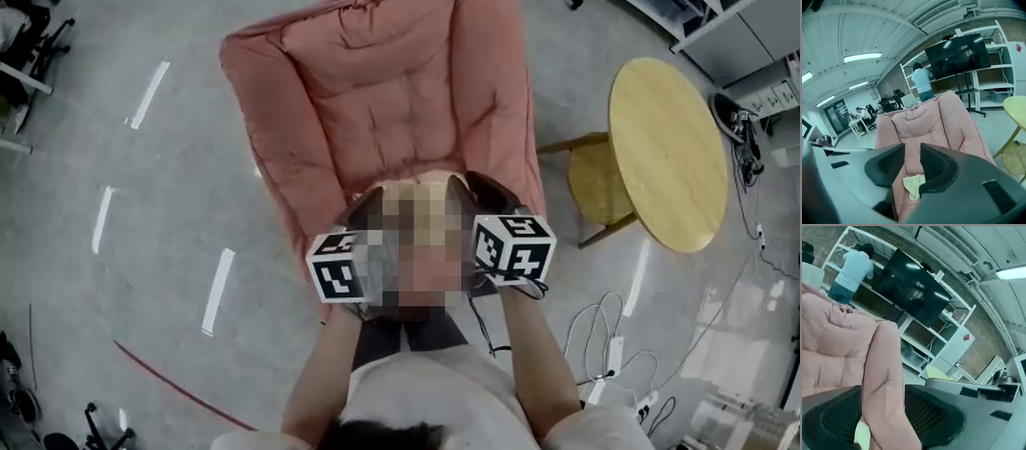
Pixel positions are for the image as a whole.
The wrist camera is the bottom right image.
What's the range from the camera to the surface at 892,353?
The distance from the camera to the surface at 892,353 is 1.7 ft.
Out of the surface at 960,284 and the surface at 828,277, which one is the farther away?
Seen from the camera, of the surface at 960,284 and the surface at 828,277 the further one is the surface at 960,284.
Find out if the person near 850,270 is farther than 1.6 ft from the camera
yes
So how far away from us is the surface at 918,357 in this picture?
The camera sees the surface at 918,357 at a depth of 7.0 ft.
